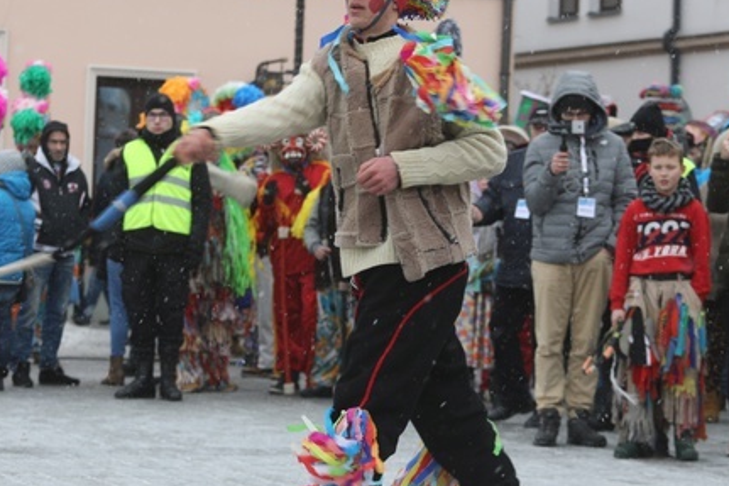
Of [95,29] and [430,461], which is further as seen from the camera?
[95,29]

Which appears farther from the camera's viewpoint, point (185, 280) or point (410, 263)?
point (185, 280)

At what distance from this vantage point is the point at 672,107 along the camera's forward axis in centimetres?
1625

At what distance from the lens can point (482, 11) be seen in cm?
2657

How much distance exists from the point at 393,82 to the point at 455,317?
0.77 metres

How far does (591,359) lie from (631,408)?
34 cm

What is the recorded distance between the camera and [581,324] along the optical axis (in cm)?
1217

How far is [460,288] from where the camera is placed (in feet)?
22.8

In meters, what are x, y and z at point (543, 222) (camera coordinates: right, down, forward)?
(0.98, -0.11, 12.26)

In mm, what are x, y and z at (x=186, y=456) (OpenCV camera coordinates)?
(-850, 1021, 10633)

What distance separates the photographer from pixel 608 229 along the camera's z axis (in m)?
12.2

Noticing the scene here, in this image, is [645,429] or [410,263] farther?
[645,429]

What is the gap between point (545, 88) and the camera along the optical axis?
125 feet

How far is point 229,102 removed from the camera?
16.3 meters

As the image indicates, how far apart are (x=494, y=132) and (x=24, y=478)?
11.0ft

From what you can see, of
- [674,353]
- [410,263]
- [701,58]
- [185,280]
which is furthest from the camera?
[701,58]

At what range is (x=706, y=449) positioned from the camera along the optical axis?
12224 mm

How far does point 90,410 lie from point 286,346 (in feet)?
7.99

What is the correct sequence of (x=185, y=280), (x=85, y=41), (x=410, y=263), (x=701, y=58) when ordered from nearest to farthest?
(x=410, y=263), (x=185, y=280), (x=85, y=41), (x=701, y=58)

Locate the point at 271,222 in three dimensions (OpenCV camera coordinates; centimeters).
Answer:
(-66, -14, 1574)

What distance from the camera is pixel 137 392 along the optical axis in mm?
14352

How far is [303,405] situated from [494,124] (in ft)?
25.4

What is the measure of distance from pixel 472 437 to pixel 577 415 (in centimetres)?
525
